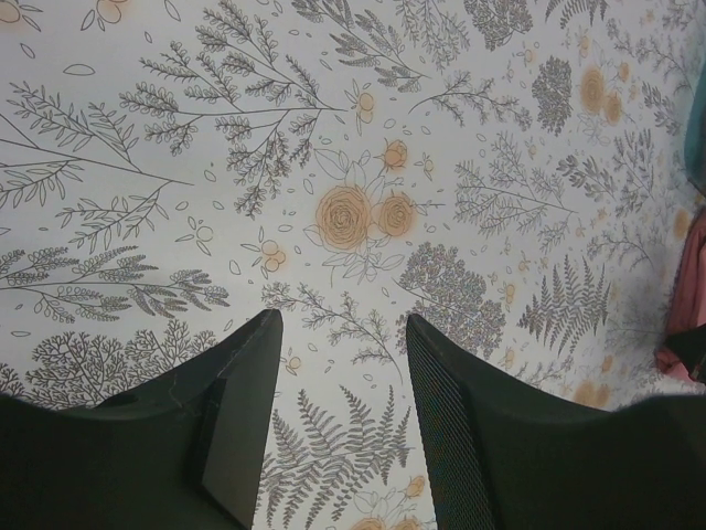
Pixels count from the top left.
point (528, 250) z-depth (centimetres): 37
point (86, 358) z-depth (centimetres): 20
point (343, 176) z-depth (centimetres): 26
point (613, 219) z-depth (centimetres): 44
point (594, 122) z-depth (centimetres): 40
point (124, 231) z-depth (centimetres): 20
